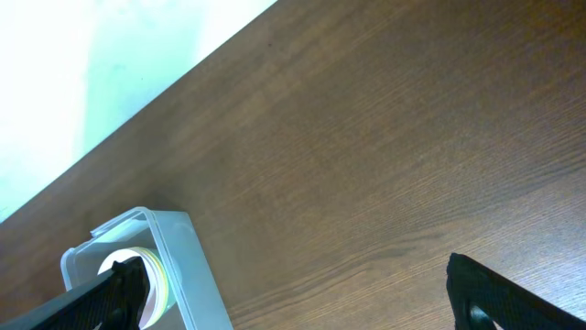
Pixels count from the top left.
Q: How far does the surface at [244, 173] sit from the surface at [218, 41]?
A: Close to 230 mm.
Q: How far away does the surface at [494, 165] sit from the point where this was shot?
A: Close to 351 mm.
Q: What depth does the camera see the surface at [218, 41] at?
A: Around 500 mm.
Q: Give me the direct distance from the surface at [137, 35] to the surface at [88, 296].
A: Somewhere around 444 mm.
Q: What's the range from the camera to the surface at [513, 109]?
A: Somewhere near 350 mm.
Q: Which lies at a shorter distance from the camera: the surface at [88, 296] or the surface at [244, 173]?
A: The surface at [88, 296] is nearer.
Q: Estimate the camera's range to the surface at [249, 58].
A: Maybe 484 mm.
